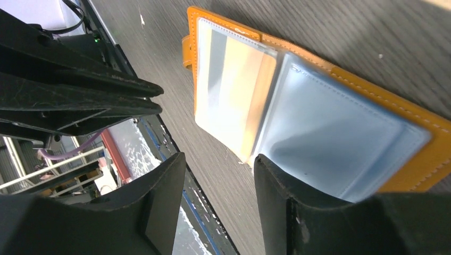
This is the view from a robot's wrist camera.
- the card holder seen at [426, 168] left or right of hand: Right
